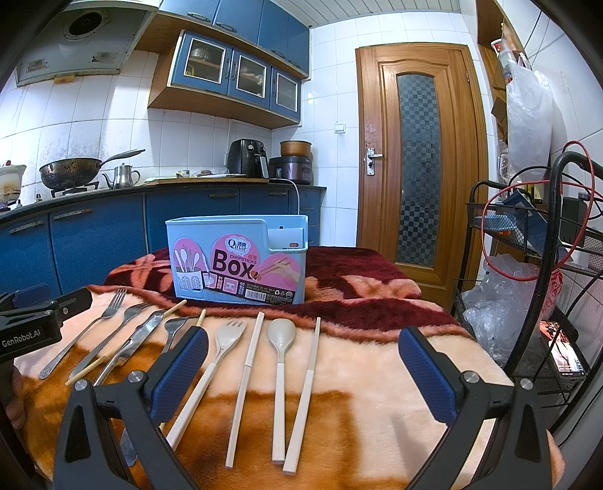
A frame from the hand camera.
> Please tell me whether the beige spoon at (280, 362) or the wooden door at (418, 158) is farther from the camera. Return JSON.
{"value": "wooden door"}
> Say the depth of the beige fork at (205, 384). Give it in millimeters. Return JSON.
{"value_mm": 142}
> Is the distance from the camera to point (279, 460) greater than the distance to point (421, 83)? Return JSON.
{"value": false}
> Which is more close to camera, point (319, 443) or point (156, 110)? Return JSON.
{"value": "point (319, 443)"}
